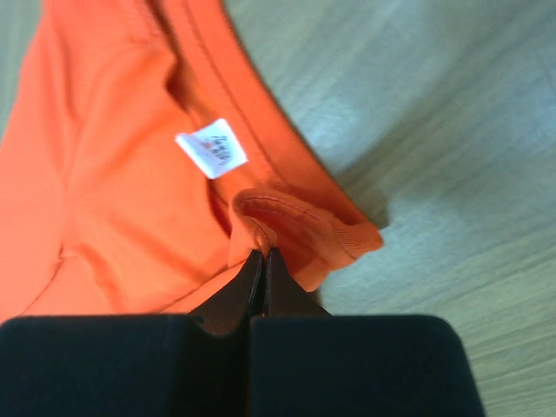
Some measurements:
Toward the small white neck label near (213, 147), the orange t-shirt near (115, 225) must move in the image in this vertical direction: up.
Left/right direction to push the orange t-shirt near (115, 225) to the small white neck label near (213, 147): right.
